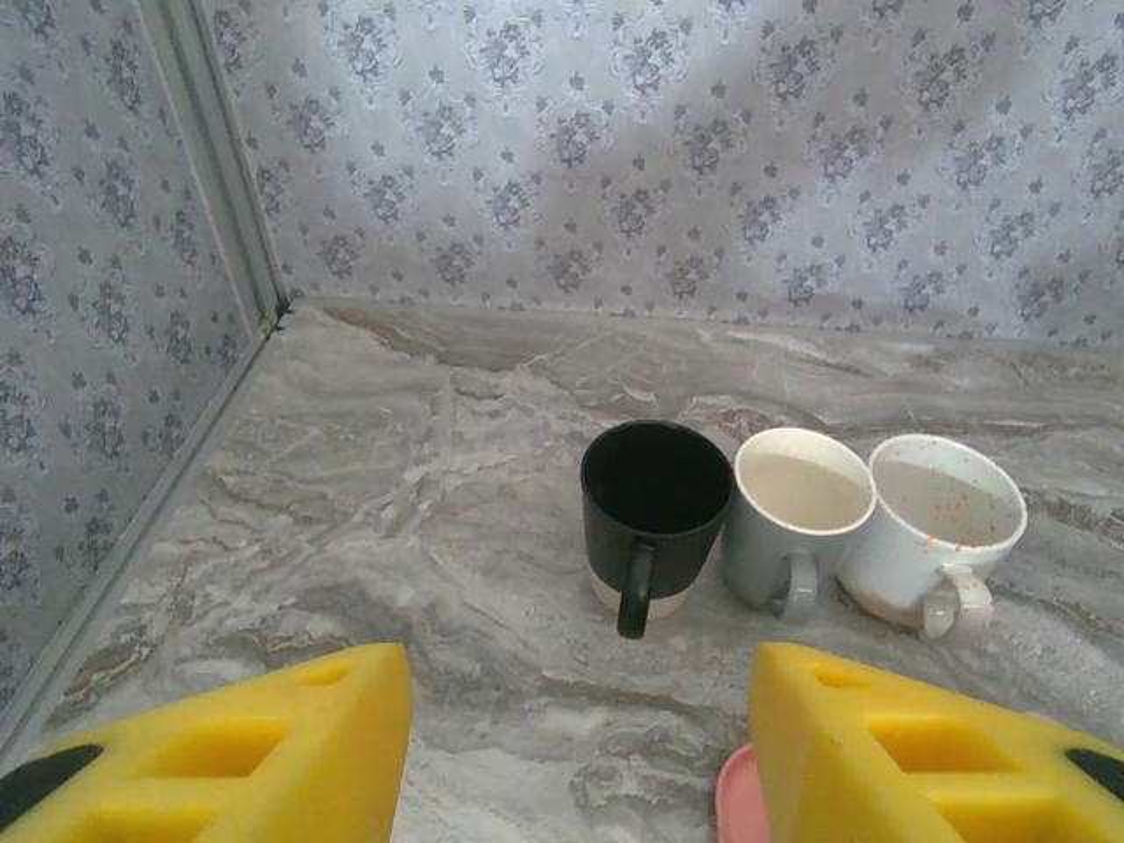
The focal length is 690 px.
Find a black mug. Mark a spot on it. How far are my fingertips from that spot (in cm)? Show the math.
Where the fingertips would meet: pixel (580, 682), depth: about 9.3 cm
Black mug: pixel (652, 510), depth: about 44.2 cm
Ahead = object depth - fingertip depth = 44.2 - 9.3 = 34.9 cm
Right of the fingertips: about 5.1 cm
Down from the fingertips: about 2.1 cm
Total distance = sqrt(ahead^2 + right^2 + down^2) = sqrt(34.9^2 + 5.1^2 + 2.1^2) = 35.3 cm
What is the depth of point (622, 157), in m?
0.602
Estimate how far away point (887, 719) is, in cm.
6.9
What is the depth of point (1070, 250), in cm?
63.3
